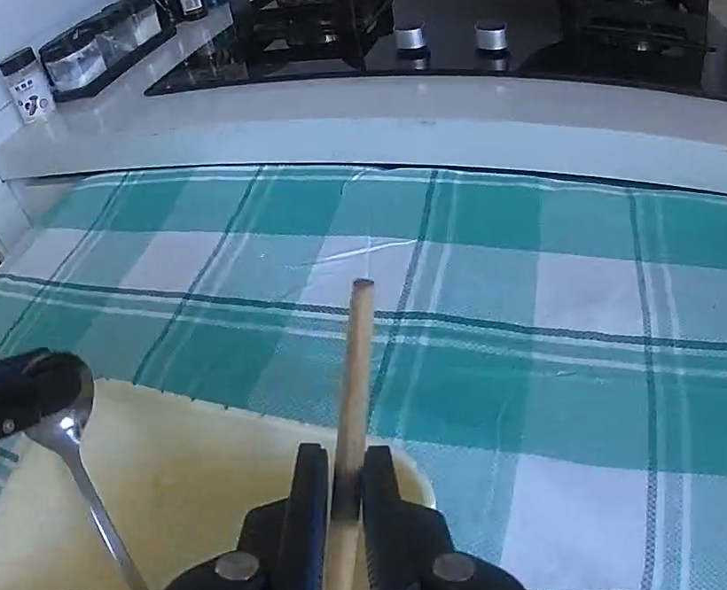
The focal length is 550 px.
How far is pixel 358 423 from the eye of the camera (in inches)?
4.89

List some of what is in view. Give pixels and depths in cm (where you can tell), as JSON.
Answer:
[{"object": "upright wooden chopstick", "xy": [352, 376]}, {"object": "metal spoon", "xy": [66, 433], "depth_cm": 17.6}, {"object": "cloth", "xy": [611, 376], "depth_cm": 31.4}, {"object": "gas hob", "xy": [469, 40], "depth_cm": 56.7}, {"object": "pale yellow container", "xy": [204, 500], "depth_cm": 20.4}]

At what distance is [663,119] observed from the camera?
0.417 meters

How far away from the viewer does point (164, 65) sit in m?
0.709

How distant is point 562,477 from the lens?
0.274 metres

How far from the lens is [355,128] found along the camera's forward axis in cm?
48.4

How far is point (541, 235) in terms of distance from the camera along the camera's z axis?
16.17 inches

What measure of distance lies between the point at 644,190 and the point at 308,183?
0.306 m

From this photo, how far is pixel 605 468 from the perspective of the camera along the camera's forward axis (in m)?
0.273

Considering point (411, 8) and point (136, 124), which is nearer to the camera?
point (136, 124)

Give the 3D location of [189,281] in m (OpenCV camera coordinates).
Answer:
(-0.145, -0.012, 0.437)

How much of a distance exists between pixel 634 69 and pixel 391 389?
423 millimetres

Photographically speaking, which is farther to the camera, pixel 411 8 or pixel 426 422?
pixel 411 8

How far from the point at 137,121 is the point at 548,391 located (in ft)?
1.718

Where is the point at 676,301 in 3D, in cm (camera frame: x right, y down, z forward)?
(22.5, 0.3, 34.5)

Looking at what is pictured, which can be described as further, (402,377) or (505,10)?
(505,10)

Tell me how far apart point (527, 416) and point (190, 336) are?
24.6 cm

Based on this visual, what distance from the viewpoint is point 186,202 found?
52.0cm
